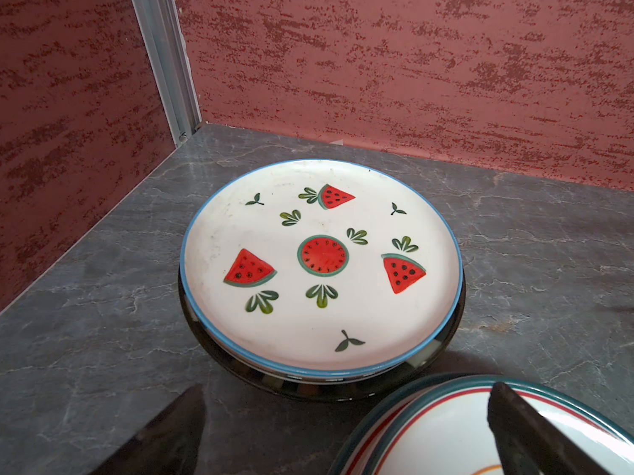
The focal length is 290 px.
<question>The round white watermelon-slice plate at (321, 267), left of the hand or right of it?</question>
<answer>left</answer>
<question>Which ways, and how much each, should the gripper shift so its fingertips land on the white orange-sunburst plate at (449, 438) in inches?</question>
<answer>right 2.2, down 2.8, forward 1.2</answer>
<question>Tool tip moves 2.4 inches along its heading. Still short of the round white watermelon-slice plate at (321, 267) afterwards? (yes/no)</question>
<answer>Yes</answer>
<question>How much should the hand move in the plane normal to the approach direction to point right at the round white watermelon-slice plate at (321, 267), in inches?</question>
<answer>left 0.7, down 1.1</answer>
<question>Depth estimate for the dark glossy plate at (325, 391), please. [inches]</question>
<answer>6.4</answer>
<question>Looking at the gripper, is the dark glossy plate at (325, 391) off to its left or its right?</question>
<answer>left</answer>
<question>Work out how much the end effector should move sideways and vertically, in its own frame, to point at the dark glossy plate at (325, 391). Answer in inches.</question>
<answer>left 0.4, down 2.3</answer>
